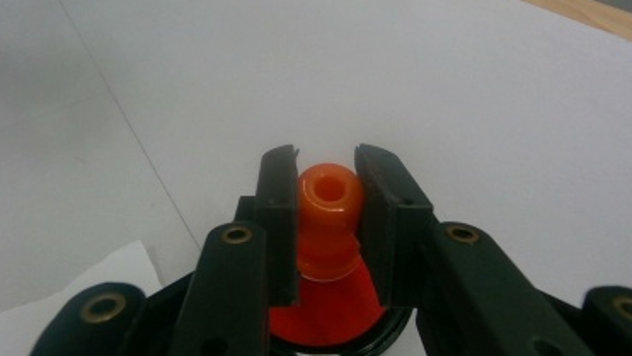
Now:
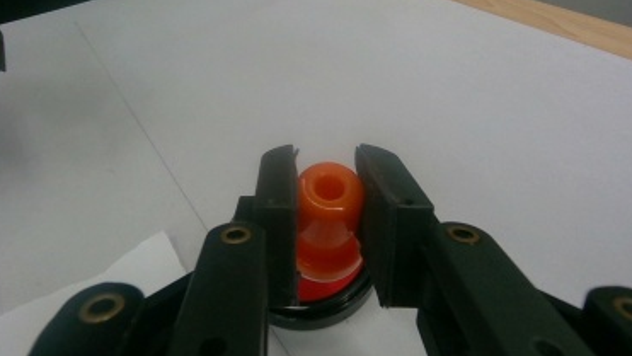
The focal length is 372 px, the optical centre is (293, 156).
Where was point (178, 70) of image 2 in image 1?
[164, 42]
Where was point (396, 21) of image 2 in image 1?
[413, 1]
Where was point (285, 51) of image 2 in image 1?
[288, 28]
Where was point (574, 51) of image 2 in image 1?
[613, 46]
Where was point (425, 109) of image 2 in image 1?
[450, 103]
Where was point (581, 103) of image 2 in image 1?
[626, 105]
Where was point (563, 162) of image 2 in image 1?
[612, 174]
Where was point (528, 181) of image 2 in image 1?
[575, 195]
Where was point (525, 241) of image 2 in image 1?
[577, 269]
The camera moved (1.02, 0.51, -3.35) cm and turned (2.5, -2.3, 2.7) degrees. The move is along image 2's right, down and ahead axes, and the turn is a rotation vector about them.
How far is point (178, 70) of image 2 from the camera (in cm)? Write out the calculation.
In image 1: (164, 42)
Lens distortion: small
Without the rotation = (164, 42) rotated by (-2.5, 2.3, -2.7) degrees = (177, 67)
Parallax in y = 67 - 70 = -3 px, too small to triangulate
Estimated depth ~ 29.4 cm
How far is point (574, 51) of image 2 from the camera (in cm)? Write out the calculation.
In image 1: (613, 46)
Lens distortion: small
Without the rotation = (613, 46) rotated by (-2.5, 2.3, -2.7) degrees = (630, 44)
Parallax in x = 630 - 574 = 56 px
Pixels from centre = 630 - 293 = 337 px
Depth = (focal length * move right - pixels from centre * move ahead) / parallax = (372 * 1.02 - 337 * (-3.35)) / 56 = (379.44 - (-1128.95)) / 56 = 1508.39 / 56 = 26.9 cm
